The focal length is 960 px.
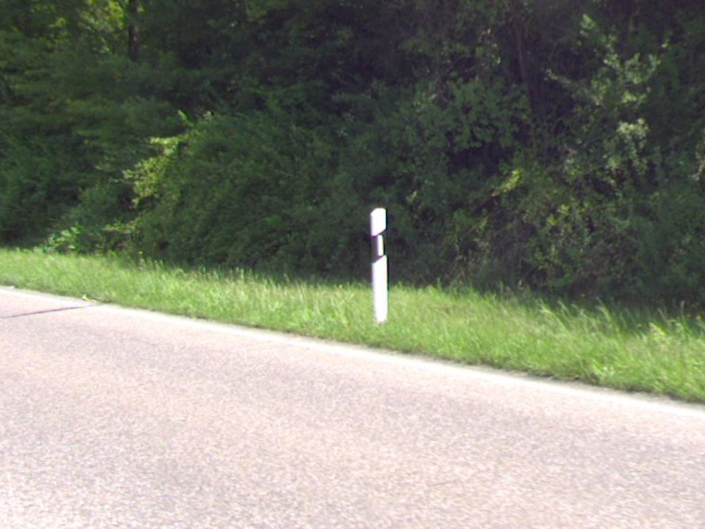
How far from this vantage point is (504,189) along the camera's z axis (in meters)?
12.4

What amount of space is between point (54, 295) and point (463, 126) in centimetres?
567

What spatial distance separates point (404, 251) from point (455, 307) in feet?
13.9

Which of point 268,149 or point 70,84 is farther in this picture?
point 70,84

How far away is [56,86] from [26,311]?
13798 mm

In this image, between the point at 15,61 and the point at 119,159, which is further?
the point at 15,61

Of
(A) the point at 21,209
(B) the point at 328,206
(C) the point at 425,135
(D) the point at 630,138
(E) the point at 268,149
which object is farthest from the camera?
(A) the point at 21,209

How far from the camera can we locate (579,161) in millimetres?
14427

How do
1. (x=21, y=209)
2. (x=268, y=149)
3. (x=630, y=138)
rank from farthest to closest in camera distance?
(x=21, y=209) > (x=268, y=149) > (x=630, y=138)

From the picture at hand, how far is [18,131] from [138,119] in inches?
210

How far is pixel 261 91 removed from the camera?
1876 cm

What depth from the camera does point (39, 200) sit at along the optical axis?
868 inches

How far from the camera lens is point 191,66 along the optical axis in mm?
23417

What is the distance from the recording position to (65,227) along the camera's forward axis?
22.2 metres

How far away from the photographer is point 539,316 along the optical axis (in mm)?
9967

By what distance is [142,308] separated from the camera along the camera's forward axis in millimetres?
11188

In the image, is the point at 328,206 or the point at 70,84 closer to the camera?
the point at 328,206

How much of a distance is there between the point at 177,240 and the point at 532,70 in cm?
675

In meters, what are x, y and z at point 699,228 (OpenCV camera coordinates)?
(4.01, -0.38, 10.63)

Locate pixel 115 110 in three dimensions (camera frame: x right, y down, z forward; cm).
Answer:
(-480, -311, 2033)

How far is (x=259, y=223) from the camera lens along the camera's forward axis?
1610 centimetres

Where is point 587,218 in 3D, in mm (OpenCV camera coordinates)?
(2940, -540, 11681)

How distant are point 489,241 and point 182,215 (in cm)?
673
